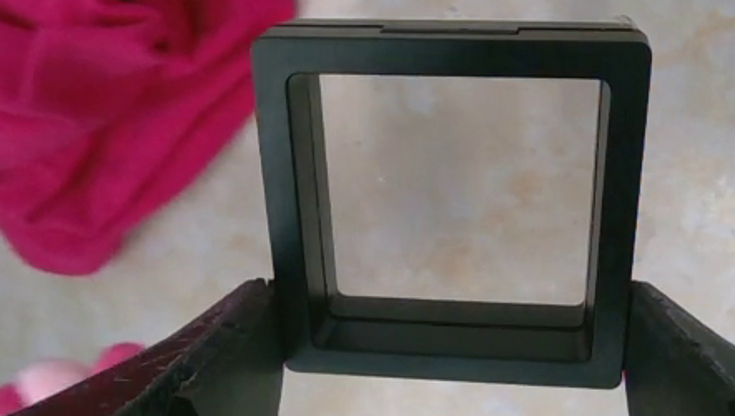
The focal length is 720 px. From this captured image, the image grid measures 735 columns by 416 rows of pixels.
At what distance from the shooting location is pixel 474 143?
27.6cm

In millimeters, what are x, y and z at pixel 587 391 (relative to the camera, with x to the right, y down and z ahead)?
(87, 73, 276)

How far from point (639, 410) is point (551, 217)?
15.0cm

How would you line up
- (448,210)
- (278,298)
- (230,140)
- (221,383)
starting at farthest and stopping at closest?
(230,140) → (448,210) → (278,298) → (221,383)

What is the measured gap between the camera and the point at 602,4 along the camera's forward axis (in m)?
0.233

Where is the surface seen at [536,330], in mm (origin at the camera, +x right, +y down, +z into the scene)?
(34, 25, 143)

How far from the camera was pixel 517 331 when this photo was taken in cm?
14.4

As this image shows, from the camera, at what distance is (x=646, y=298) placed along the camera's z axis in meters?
0.121

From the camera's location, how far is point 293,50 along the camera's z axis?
125 millimetres

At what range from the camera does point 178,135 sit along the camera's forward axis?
1.100 ft

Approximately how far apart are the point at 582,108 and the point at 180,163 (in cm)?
19.1

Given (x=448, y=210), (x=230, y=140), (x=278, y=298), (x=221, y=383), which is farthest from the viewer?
(x=230, y=140)

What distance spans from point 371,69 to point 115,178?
0.874ft

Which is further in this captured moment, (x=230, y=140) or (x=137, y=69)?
(x=230, y=140)

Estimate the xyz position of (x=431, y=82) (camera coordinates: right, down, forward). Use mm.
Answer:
(25, -49, 279)

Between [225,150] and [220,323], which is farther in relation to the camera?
[225,150]

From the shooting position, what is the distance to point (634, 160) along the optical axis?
0.390ft

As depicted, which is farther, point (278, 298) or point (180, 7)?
point (180, 7)

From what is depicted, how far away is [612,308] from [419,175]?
169 millimetres

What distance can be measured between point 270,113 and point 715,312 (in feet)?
0.602

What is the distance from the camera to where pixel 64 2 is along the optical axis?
29.0 centimetres

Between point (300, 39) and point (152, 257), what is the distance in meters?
0.303

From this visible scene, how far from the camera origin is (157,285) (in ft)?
1.340
